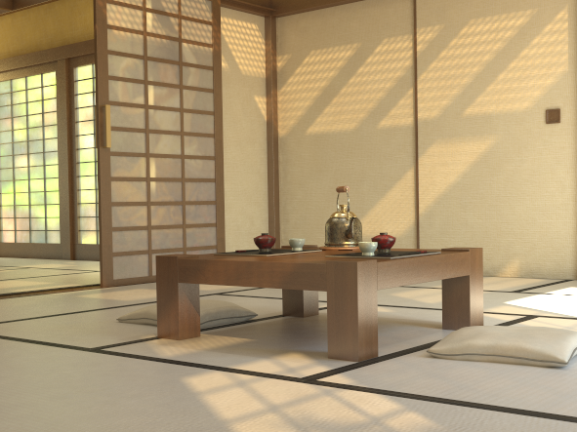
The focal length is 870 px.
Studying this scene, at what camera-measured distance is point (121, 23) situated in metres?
6.21

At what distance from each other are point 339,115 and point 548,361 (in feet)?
15.4

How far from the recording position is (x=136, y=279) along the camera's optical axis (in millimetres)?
6286

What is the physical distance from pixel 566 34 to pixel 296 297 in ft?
10.4

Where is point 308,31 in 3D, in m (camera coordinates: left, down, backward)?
(-0.16, -1.59, -7.54)

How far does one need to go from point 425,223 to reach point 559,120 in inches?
50.4

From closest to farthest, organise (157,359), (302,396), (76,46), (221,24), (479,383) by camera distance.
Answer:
(302,396)
(479,383)
(157,359)
(221,24)
(76,46)

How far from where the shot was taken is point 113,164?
6136 millimetres

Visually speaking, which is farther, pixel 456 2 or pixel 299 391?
pixel 456 2

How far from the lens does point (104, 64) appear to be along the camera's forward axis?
19.9 feet

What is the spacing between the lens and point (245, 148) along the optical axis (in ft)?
24.5

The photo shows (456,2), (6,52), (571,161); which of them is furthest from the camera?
(6,52)

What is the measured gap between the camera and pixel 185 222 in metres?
6.73

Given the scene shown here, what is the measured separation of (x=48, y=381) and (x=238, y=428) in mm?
874

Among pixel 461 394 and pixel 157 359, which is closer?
pixel 461 394

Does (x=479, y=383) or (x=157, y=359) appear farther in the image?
(x=157, y=359)

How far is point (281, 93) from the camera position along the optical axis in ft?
25.4

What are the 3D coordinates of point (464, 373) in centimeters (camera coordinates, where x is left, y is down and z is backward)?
(-56, 51, -282)

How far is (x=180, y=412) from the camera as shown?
2.29 meters

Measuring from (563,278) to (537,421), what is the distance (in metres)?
4.25

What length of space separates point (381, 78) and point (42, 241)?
4732 millimetres

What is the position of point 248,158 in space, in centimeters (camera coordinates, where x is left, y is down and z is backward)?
(35, -50, -750)

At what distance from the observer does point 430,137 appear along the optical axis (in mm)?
6835
